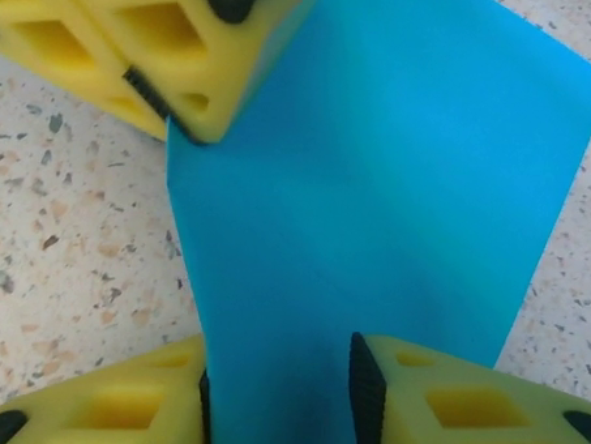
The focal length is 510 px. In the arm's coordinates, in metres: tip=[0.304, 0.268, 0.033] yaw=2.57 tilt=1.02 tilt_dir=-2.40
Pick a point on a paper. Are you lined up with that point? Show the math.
Paper: pixel (381, 196)
Where the gripper would land if lowered vertically: (280, 363)
Gap right in the image ≈ 0.027 m
Gap up in the image ≈ 0.041 m
Image right, in the arm's axes = (cos(yaw), sin(yaw)) = (cos(2.57), sin(2.57)) = (-0.841, 0.541)
Image up, in the arm's axes = (-sin(yaw), cos(yaw)) = (-0.541, -0.841)
Move = gap right × image right + gap up × image up = 0.027 × (-0.841, 0.541) + 0.041 × (-0.541, -0.841) = (-0.045, -0.020) m
Target = tip + move = (0.304, 0.268) + (-0.045, -0.020) = (0.259, 0.248) m
Length of the move = √((-0.045)² + (-0.020)²) = 0.049 m
Lined up (within 0.02 m)? 0.049 ≥ 0.02, so no
